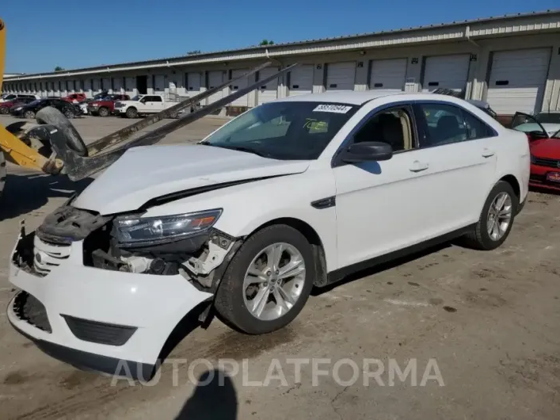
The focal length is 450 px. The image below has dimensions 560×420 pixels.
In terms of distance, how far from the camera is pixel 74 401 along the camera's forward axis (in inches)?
99.1

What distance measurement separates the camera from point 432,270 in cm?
453

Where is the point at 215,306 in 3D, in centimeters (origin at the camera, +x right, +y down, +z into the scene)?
(-42, 63, 296)

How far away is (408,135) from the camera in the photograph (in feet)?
13.3

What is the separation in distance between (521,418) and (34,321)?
281 cm

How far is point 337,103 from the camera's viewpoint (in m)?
3.97

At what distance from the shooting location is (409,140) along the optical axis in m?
4.05

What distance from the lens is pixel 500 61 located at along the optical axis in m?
19.8

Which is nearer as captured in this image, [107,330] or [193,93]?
[107,330]

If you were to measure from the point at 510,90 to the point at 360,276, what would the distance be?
1866 cm

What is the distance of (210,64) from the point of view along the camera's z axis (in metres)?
36.7

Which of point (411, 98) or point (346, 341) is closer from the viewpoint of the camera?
point (346, 341)

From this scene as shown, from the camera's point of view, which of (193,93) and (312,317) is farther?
(193,93)

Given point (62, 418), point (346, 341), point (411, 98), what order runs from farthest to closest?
1. point (411, 98)
2. point (346, 341)
3. point (62, 418)

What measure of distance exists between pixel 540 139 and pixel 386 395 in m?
8.43

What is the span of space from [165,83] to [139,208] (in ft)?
146

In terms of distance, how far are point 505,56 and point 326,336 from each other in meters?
20.3

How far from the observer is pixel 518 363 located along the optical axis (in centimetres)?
297

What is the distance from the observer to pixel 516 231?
614 centimetres

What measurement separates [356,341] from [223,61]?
33893 millimetres

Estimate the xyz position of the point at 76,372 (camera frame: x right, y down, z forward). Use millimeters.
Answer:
(-1249, 998, 2784)

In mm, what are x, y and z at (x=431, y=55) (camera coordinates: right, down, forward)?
(7355, -7491, 22142)

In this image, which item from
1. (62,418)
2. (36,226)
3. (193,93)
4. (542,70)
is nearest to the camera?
(62,418)
